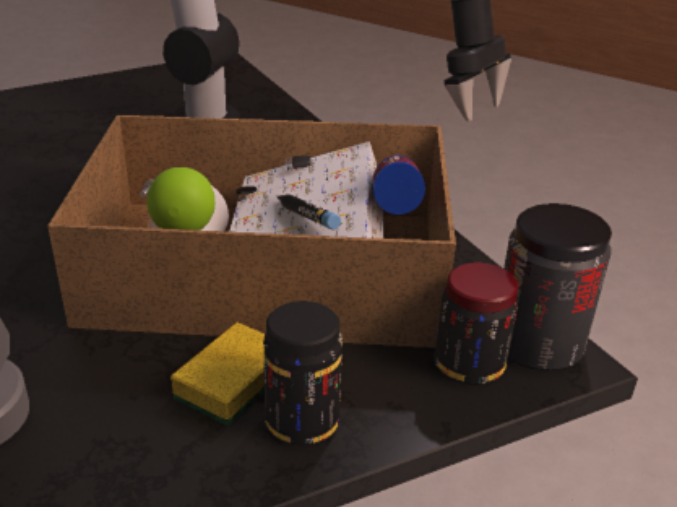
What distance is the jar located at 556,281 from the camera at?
76.0 cm
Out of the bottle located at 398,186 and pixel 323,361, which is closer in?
pixel 323,361
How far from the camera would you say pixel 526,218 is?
78.7 cm
